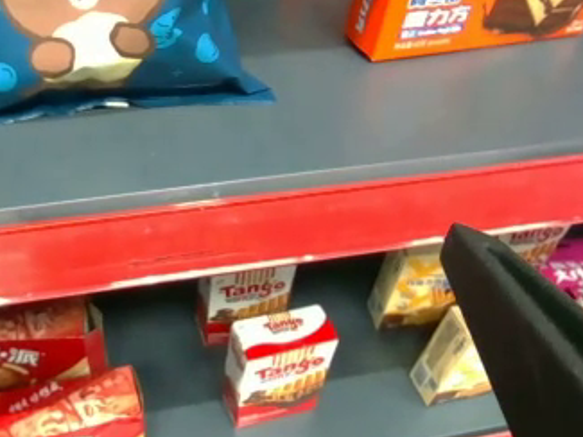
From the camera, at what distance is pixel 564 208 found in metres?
0.405

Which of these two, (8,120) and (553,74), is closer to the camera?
(8,120)

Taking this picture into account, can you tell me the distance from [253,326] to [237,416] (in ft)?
0.383

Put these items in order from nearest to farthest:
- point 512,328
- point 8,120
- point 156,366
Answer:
point 512,328
point 8,120
point 156,366

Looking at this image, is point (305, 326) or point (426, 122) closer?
point (426, 122)

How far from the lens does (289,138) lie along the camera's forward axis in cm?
35.9

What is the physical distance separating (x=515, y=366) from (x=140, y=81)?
285 millimetres

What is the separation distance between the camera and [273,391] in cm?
63.2

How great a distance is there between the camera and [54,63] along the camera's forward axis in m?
0.305

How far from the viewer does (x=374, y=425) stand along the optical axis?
2.272ft

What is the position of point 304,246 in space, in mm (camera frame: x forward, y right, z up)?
(360, 6, -17)

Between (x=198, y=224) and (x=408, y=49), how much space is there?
0.207 meters

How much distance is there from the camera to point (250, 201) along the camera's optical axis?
0.333m

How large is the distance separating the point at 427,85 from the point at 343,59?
59mm

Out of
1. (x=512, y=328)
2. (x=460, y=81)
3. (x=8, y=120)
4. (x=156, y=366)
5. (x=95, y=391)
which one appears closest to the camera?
(x=512, y=328)

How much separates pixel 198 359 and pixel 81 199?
0.439 metres

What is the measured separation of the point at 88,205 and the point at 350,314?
536 millimetres

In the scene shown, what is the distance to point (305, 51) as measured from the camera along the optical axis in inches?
17.31

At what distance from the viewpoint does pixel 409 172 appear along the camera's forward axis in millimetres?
360

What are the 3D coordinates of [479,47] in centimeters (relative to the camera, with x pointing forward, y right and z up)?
(46.7, 13.2, 12.3)

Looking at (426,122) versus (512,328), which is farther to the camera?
(426,122)

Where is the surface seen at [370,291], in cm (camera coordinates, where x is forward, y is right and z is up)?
(82.0, 10.2, -9.8)

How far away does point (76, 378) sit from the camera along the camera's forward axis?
1.819 ft
